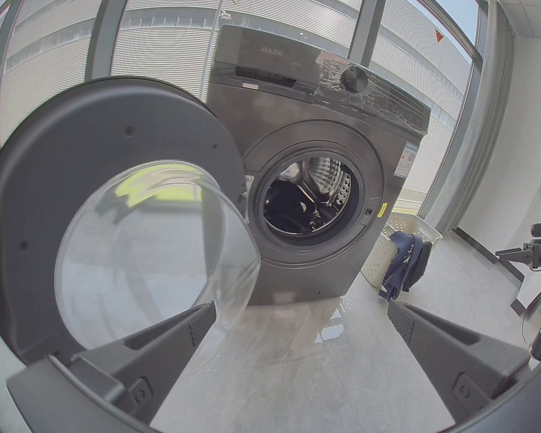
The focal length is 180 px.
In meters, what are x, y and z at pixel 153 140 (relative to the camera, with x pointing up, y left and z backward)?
(0.074, 0.119, -0.163)

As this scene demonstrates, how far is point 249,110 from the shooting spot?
34.2 centimetres

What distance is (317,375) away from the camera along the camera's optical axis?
48.7 centimetres

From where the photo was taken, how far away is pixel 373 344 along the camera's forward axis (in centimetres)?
57.9

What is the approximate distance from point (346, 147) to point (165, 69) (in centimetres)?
109.3

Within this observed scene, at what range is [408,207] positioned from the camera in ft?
5.59

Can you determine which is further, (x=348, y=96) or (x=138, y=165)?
(x=348, y=96)

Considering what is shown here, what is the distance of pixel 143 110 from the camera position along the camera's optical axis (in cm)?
13.7

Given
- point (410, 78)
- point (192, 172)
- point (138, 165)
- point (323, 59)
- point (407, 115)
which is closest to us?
point (138, 165)

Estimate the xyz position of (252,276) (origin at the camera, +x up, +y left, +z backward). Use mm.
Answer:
(-107, 35, -325)

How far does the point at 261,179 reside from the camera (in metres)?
0.44

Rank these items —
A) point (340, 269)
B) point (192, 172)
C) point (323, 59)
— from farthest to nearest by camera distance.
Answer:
point (340, 269), point (323, 59), point (192, 172)

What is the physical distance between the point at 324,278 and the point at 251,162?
0.51 meters

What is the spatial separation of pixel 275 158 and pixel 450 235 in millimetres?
2486

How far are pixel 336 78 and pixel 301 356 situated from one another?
2.684ft

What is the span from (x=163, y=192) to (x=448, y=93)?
2.24 meters

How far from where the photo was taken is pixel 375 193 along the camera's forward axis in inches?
19.71

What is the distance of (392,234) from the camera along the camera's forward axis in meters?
0.69

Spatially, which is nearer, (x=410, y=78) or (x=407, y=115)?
(x=407, y=115)

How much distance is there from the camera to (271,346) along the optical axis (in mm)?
574

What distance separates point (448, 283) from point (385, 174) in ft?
3.89

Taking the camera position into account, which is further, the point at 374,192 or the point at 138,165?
the point at 374,192

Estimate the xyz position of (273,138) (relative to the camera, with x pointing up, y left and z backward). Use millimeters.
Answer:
(169, -4, -385)
